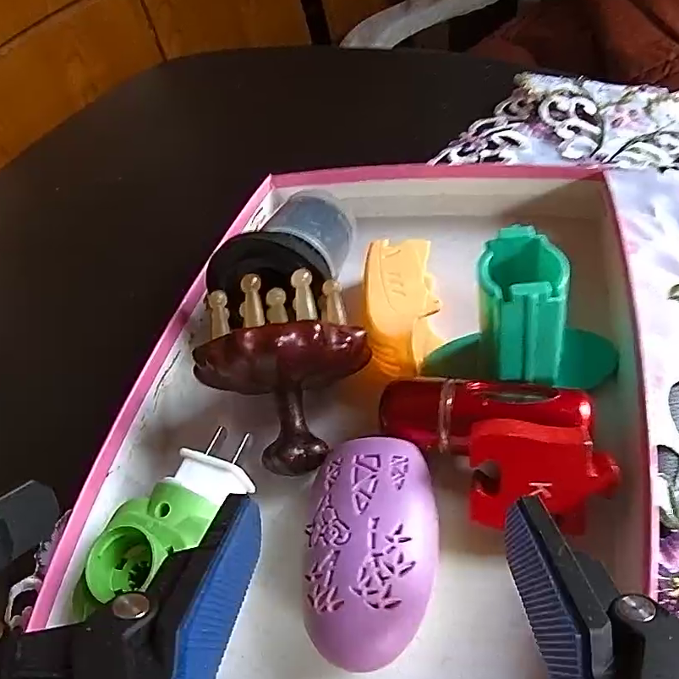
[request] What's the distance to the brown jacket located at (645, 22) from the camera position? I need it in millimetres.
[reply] 496 millimetres
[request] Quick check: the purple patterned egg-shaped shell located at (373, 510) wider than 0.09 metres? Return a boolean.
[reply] false
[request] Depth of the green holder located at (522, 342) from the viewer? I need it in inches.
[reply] 6.4 inches
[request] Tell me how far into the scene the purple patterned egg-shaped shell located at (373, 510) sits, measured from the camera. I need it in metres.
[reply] 0.148 metres
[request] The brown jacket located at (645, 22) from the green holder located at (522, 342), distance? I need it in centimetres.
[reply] 62.3 centimetres
